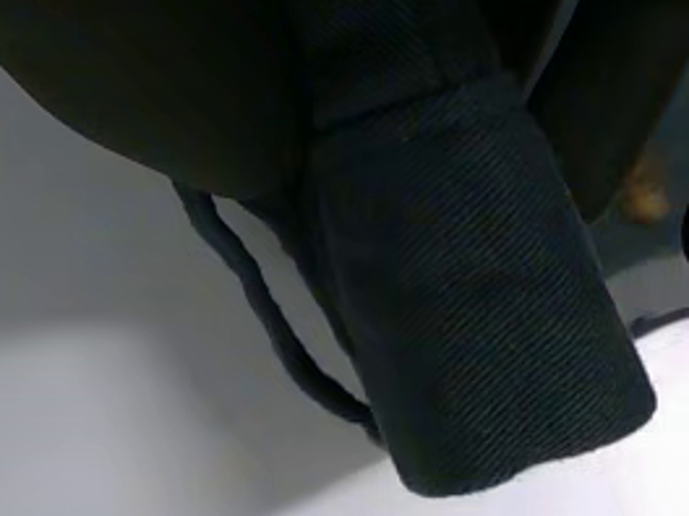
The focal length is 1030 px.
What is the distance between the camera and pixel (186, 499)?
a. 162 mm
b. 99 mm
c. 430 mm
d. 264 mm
a.
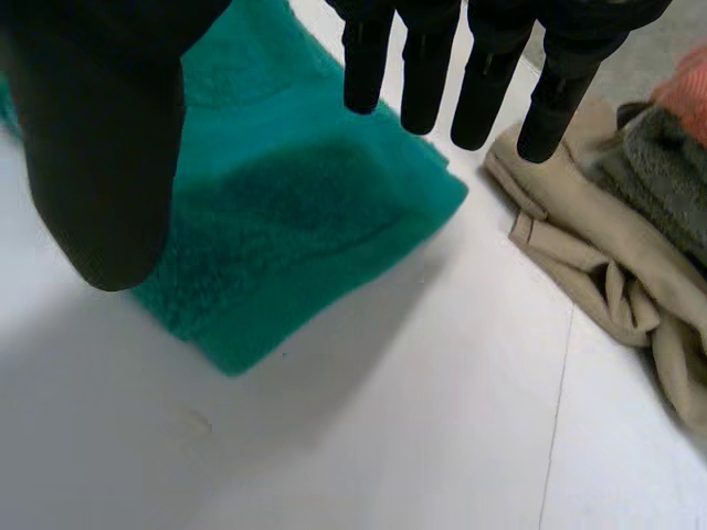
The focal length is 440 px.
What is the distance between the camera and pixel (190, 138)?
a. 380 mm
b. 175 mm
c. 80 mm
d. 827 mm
b.
